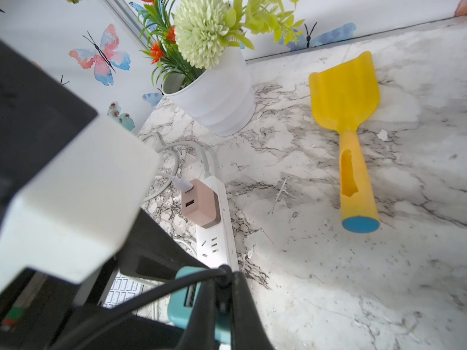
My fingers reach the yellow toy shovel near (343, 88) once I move 15.3cm right, 6.8cm up and 19.9cm forward.
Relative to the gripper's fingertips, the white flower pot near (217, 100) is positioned 0.3cm left, 5.2cm up and 22.4cm forward.
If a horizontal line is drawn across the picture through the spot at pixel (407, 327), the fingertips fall above it.
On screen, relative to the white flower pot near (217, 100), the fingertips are lower.
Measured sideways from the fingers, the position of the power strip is 0.4cm left.
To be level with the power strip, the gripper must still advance 11.3cm.
